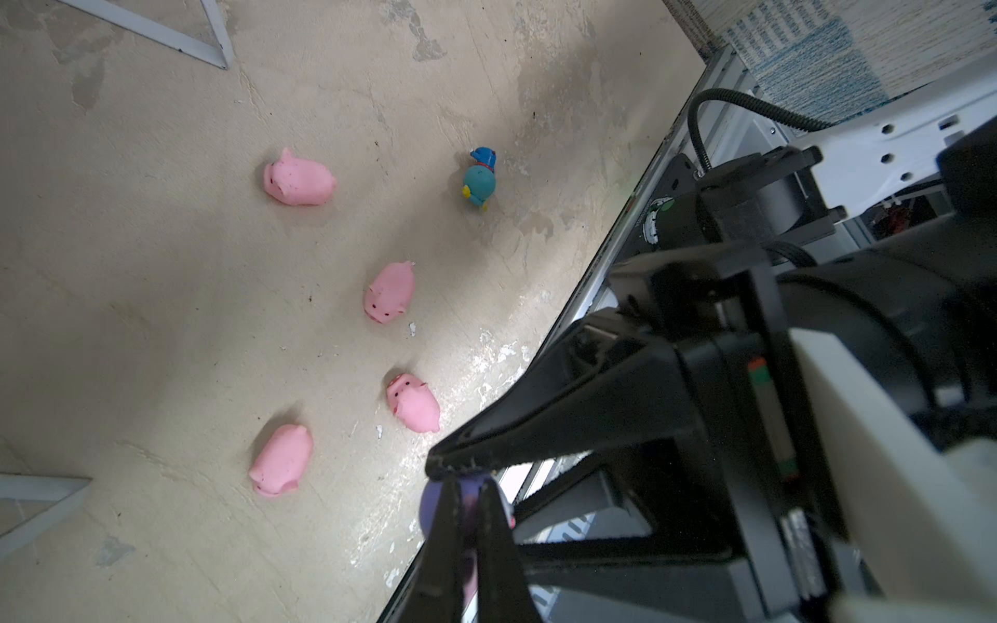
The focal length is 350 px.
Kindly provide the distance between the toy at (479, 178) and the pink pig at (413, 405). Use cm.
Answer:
Roughly 19 cm.
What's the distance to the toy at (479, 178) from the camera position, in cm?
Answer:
30 cm from the camera.
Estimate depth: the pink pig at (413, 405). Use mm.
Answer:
Around 266 mm.
